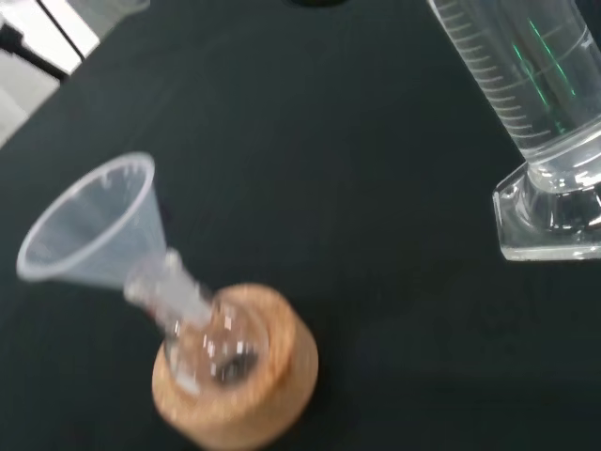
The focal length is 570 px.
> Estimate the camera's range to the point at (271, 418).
10.4 inches
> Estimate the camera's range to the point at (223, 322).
10.4 inches
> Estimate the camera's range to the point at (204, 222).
16.3 inches
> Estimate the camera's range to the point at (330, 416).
10.6 inches
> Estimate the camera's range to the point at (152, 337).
14.0 inches
